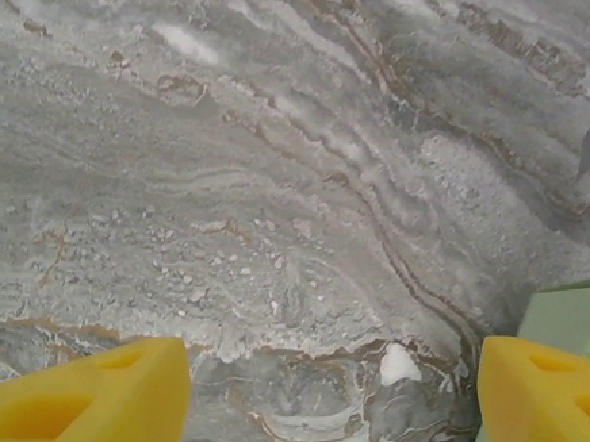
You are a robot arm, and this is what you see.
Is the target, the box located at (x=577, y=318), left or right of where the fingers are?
right
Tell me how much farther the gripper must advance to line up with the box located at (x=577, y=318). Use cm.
approx. 12.6 centimeters
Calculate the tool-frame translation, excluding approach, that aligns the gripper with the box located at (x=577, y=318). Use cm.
right: 11.5 centimeters; down: 9.9 centimeters
